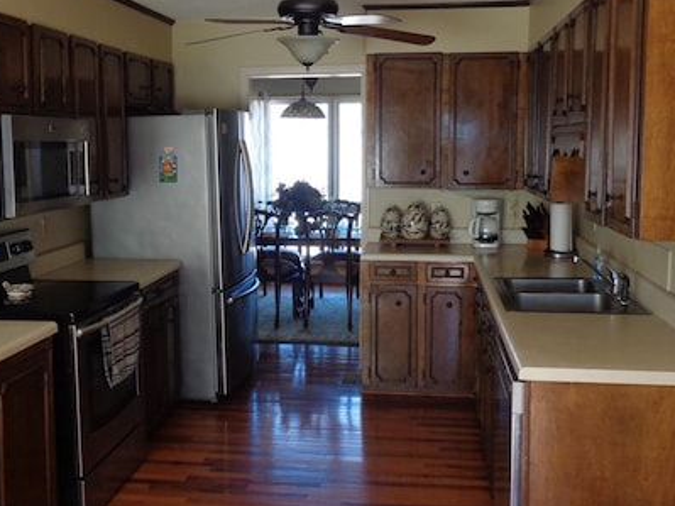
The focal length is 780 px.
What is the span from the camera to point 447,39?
4.78m

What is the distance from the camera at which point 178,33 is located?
5365 millimetres

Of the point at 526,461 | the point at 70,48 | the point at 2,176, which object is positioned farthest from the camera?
the point at 70,48

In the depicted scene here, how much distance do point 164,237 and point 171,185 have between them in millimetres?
313

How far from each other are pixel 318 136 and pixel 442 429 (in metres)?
5.54

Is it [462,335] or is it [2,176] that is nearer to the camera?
[2,176]

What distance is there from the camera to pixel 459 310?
15.2ft

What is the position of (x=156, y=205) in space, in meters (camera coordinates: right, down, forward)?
(-1.06, -0.28, 4.47)

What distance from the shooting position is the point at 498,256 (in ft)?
14.8

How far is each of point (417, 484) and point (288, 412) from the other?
3.72ft

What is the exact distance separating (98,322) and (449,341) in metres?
2.23

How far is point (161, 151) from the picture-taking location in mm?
4423

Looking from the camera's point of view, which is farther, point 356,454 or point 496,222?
point 496,222

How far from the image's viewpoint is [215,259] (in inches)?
178

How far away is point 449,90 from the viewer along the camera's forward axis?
15.7 ft

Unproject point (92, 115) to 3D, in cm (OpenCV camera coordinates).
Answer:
(-129, -72, 398)

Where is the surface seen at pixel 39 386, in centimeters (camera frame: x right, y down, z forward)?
(-111, 50, 285)

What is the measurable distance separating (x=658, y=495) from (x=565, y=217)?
2279 mm

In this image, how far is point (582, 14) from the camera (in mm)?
3027

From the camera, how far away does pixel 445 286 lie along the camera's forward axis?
462 cm

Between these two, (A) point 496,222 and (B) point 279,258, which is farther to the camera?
(B) point 279,258

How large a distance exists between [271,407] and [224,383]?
0.32 m

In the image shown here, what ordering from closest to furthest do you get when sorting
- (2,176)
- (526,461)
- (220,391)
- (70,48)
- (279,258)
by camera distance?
1. (526,461)
2. (2,176)
3. (70,48)
4. (220,391)
5. (279,258)
